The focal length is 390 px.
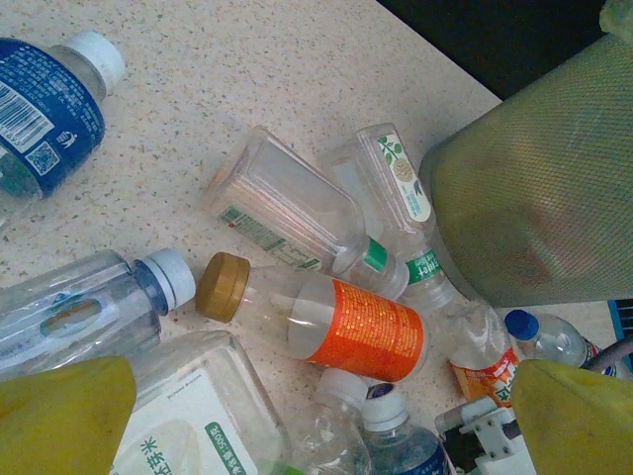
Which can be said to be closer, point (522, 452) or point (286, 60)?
point (522, 452)

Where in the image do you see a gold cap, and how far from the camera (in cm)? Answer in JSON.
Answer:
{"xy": [224, 287], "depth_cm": 21.5}

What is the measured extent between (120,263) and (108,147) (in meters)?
0.10

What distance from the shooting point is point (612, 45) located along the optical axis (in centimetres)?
28.5

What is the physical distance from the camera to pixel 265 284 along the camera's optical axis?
23.3cm

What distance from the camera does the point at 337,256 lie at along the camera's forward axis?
26.2cm

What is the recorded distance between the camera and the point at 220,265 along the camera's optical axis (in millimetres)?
221

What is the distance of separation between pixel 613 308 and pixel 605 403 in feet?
2.67

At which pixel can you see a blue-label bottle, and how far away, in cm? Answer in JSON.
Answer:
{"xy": [40, 119], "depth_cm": 16.6}

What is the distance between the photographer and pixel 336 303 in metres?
0.24

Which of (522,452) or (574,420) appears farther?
(522,452)

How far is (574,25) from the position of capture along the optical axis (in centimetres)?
52.2

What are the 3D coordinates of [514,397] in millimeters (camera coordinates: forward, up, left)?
(92, -39, -48)

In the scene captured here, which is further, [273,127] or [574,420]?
[273,127]

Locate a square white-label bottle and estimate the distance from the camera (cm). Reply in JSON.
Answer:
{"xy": [198, 426], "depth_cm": 17.6}

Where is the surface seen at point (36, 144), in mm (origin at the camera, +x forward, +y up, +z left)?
(165, 40, 121)

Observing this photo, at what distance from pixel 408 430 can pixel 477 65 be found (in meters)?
0.55

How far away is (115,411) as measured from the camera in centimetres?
8.6

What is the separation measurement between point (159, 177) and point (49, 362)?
0.435 feet

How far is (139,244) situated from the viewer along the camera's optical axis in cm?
23.4
